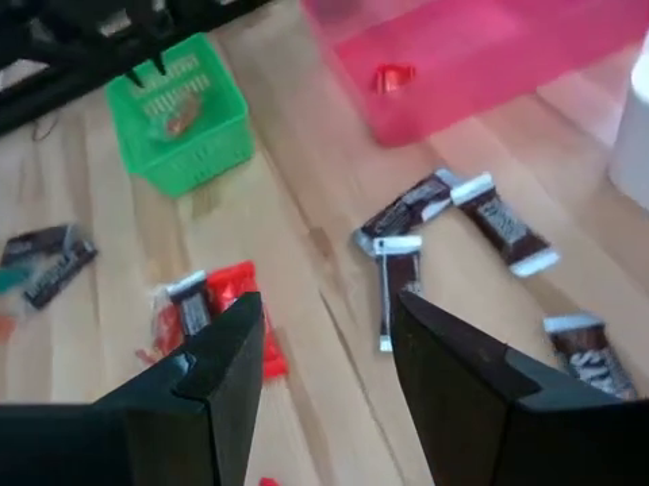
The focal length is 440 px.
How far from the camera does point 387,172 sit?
35.7 cm

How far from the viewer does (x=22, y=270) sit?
0.389 metres

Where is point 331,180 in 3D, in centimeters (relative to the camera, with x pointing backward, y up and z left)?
(-36.6, 5.2, -0.5)

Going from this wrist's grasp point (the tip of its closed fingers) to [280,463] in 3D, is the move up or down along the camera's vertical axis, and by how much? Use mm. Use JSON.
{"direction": "down", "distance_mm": 115}

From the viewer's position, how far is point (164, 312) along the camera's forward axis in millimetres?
326

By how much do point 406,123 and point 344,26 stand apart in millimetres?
174

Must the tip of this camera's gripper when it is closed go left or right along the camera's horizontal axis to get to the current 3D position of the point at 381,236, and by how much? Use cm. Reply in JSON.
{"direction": "right", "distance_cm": 3.7}

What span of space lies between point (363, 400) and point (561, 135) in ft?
0.794

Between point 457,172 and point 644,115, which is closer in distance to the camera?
point 644,115

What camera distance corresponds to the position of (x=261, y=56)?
18.92 inches

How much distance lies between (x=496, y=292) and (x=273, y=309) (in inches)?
5.92

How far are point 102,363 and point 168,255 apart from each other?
3.89 inches

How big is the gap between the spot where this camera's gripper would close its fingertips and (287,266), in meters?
0.225

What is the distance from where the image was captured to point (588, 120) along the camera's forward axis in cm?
33.6

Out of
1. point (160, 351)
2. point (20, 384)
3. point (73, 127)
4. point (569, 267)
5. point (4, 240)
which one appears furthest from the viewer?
point (73, 127)

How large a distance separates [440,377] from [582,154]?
304 mm

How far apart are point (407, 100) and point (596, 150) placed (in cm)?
13.8

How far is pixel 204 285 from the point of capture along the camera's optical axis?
32.3cm

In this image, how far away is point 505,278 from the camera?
28.9 centimetres

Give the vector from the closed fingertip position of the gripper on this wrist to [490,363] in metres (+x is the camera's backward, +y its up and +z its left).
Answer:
(0.038, -0.002, -0.023)

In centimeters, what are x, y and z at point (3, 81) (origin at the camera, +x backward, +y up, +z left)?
(-57.6, 22.5, 44.8)

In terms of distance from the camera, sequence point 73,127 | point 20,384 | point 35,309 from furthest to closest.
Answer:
point 73,127 > point 35,309 > point 20,384

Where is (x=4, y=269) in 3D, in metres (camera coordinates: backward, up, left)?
(-0.394, -0.025, 0.303)

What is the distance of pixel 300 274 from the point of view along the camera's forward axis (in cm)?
32.6

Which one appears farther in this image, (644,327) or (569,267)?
(569,267)

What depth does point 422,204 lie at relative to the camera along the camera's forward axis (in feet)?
1.046

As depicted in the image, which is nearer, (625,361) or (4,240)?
(625,361)
